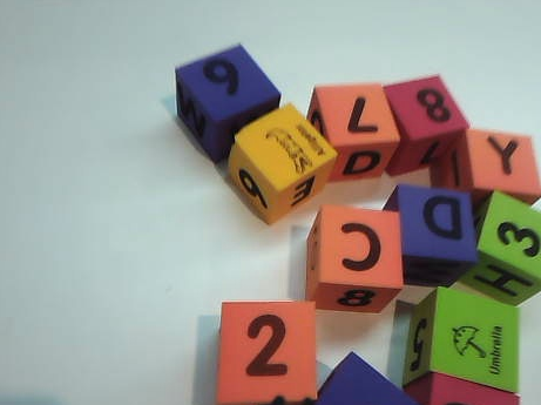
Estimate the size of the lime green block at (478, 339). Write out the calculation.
True size: about 6.5 cm
Endpoints: (409, 334), (518, 342)
Size in pixels = sqrt((518 - 409)^2 + (342 - 334)^2) = 109 px
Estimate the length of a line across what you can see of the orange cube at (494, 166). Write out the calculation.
True size: about 7.8 cm
Endpoints: (431, 166), (536, 166)
Size in pixels = 536 - 431 = 105 px
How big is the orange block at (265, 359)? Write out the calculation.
True size: about 5.0 cm
Endpoints: (265, 302), (265, 402)
Size in pixels = 402 - 302 = 100 px
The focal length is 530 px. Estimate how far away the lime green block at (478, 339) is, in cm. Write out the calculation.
Distance from the camera = focal length * true size / size in pixels = 530 * 6.5 / 109 = 31.6 cm
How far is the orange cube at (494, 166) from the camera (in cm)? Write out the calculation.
Distance from the camera = focal length * true size / size in pixels = 530 * 7.8 / 105 = 39.4 cm
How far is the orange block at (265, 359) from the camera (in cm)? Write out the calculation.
Distance from the camera = focal length * true size / size in pixels = 530 * 5.0 / 100 = 26.5 cm
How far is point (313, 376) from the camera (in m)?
0.27
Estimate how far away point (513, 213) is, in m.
0.35
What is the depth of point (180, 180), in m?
0.36
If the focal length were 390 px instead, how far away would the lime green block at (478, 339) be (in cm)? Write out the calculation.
Distance from the camera = focal length * true size / size in pixels = 390 * 6.5 / 109 = 23.3 cm
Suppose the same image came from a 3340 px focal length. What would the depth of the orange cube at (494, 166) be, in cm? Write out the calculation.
Distance from the camera = focal length * true size / size in pixels = 3340 * 7.8 / 105 = 248.1 cm
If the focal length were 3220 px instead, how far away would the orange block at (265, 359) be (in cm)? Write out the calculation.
Distance from the camera = focal length * true size / size in pixels = 3220 * 5.0 / 100 = 161.0 cm
